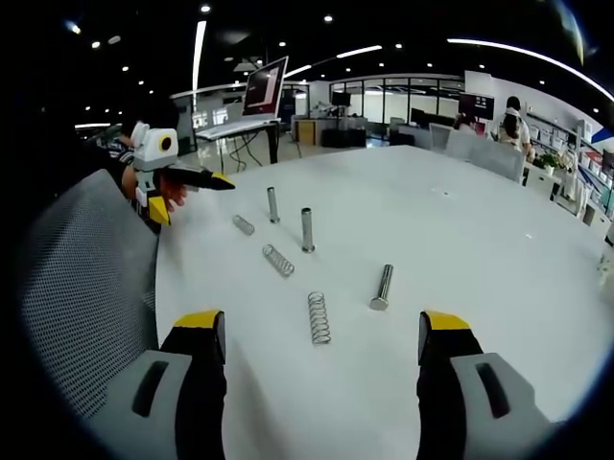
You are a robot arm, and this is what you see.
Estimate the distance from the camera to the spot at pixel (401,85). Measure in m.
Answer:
3.937
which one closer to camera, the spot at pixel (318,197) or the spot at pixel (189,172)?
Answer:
spot at pixel (189,172)
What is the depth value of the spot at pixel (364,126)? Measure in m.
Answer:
4.254
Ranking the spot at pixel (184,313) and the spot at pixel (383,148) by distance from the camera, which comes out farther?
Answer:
spot at pixel (383,148)
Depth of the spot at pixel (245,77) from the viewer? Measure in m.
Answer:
4.196
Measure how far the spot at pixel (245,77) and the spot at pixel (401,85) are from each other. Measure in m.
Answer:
4.154
